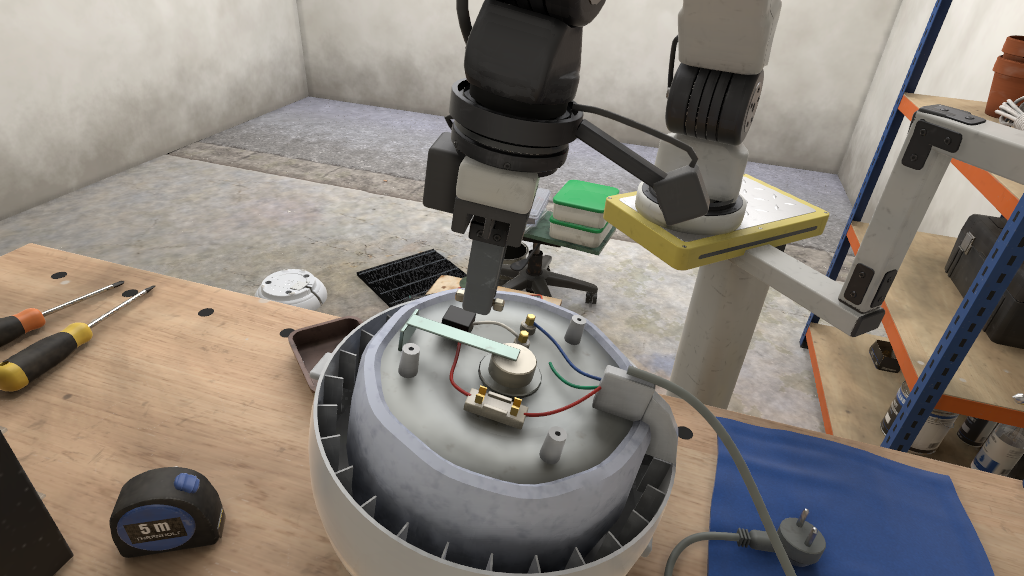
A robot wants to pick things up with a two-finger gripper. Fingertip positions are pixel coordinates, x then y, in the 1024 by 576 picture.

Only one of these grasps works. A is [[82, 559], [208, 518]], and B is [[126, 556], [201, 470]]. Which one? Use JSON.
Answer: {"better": "B", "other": "slips"}

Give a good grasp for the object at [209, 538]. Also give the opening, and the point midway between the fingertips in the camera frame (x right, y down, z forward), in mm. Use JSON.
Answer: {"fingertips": [[100, 520], [224, 503]], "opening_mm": 90, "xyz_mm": [-275, 177, 460]}

